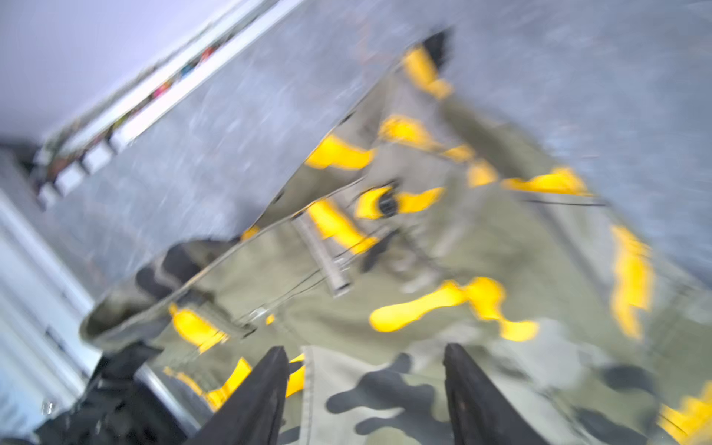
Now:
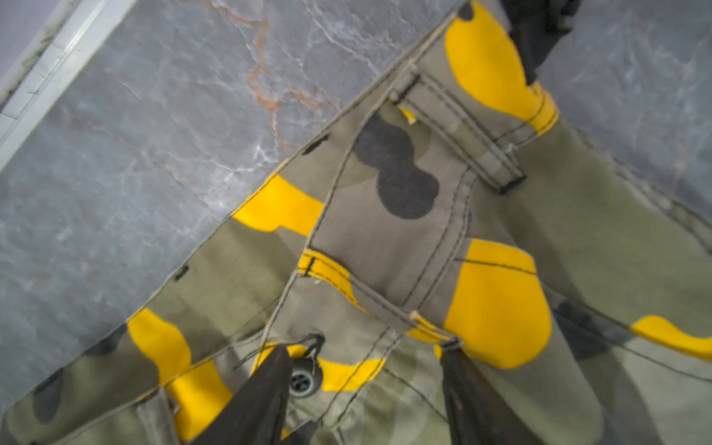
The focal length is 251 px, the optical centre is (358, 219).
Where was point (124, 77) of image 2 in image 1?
[291, 42]
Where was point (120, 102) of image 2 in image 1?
[286, 54]
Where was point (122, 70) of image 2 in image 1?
[291, 39]
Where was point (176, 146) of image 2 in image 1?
[313, 78]
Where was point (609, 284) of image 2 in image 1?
[522, 149]
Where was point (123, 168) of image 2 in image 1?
[281, 89]
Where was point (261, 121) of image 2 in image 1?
[360, 68]
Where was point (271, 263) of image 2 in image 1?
[360, 140]
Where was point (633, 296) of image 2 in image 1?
[532, 155]
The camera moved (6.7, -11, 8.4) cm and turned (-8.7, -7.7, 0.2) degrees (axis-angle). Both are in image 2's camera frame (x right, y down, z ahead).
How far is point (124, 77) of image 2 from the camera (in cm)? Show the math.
Same point in image 1: (291, 42)
Lens distortion: small, but non-square pixels can throw off triangulation
Depth by eye: about 10.3 cm
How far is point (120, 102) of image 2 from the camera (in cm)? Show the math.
Same point in image 1: (286, 54)
Lens distortion: small, but non-square pixels can throw off triangulation
Depth by eye: about 10.5 cm
